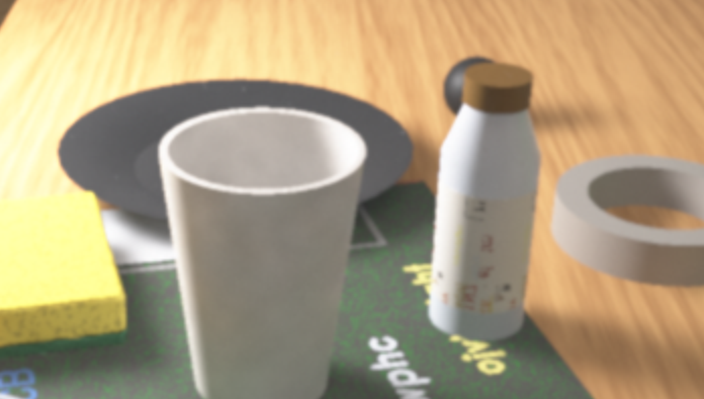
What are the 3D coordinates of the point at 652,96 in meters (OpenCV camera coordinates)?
(0.203, -0.070, 0.918)

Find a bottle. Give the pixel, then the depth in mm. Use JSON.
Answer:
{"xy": [486, 207], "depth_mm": 596}

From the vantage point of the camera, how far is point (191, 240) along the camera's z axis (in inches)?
20.74

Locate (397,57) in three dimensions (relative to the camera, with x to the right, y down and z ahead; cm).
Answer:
(3.3, -10.4, 97.4)

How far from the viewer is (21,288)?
0.602 meters

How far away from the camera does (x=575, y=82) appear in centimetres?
93.8

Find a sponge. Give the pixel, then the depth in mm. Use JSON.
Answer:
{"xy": [37, 278], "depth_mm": 611}

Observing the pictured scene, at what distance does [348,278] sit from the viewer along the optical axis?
67.6 centimetres

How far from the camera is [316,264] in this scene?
530mm

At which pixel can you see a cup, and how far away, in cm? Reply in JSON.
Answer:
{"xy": [261, 250], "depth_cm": 51.6}

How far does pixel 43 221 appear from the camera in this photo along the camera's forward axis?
2.176 ft

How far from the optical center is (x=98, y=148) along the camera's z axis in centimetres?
78.1

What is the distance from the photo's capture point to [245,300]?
530 millimetres
